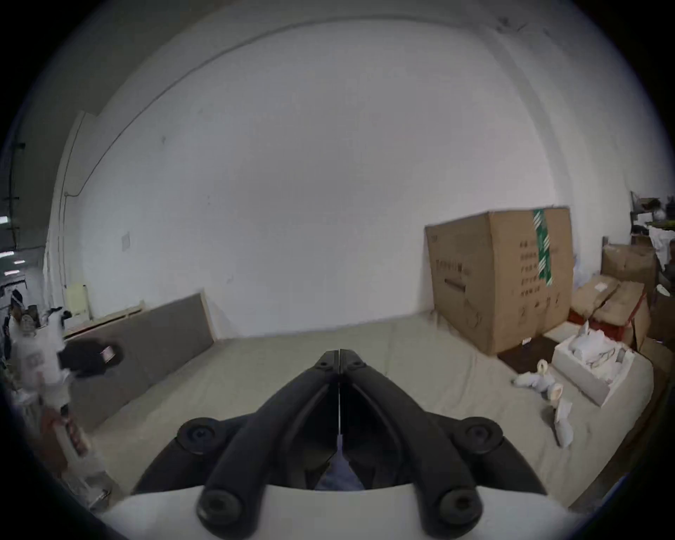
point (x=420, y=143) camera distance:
100 cm
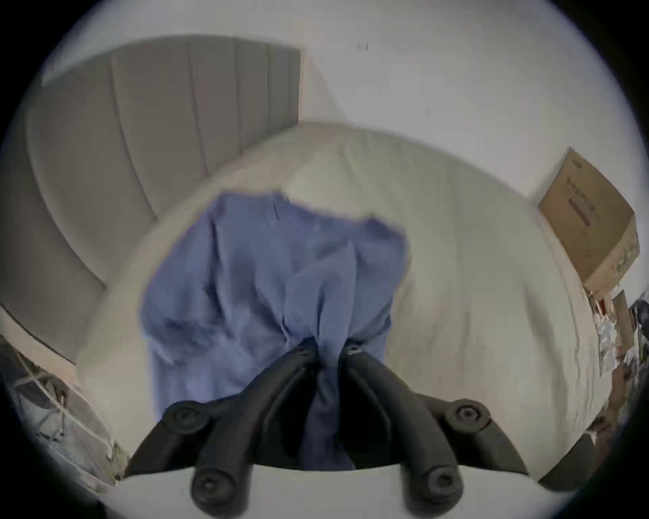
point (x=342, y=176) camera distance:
40 cm
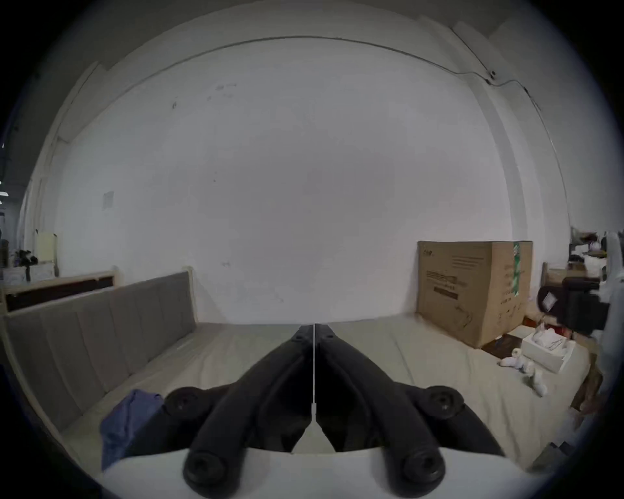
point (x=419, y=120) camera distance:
109 cm
